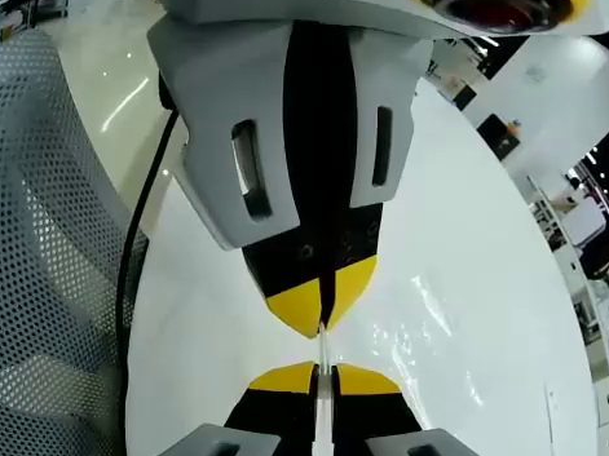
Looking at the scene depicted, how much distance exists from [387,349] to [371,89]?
211 mm

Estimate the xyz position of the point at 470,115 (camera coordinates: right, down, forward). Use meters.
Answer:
(1.520, -1.061, 2.039)

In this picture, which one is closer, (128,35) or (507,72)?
(128,35)

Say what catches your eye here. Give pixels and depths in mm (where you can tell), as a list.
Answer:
- bag (438, 327): 255 mm
- chair (12, 224)
- black cable (126, 260)

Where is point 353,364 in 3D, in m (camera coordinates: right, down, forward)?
(0.037, 0.108, 0.193)

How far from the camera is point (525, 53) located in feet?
4.644

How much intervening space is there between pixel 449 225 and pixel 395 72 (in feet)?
1.274

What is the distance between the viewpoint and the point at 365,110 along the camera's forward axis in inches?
3.02

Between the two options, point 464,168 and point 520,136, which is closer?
point 464,168

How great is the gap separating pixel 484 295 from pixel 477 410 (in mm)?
181

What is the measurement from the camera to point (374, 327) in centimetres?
22.2

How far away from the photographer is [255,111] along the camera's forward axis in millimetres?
64

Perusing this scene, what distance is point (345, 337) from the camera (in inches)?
8.06

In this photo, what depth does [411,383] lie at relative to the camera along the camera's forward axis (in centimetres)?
20.1

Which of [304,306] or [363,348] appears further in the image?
[363,348]

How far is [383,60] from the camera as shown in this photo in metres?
0.067

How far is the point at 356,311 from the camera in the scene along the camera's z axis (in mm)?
224

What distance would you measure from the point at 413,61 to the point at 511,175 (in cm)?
244.2
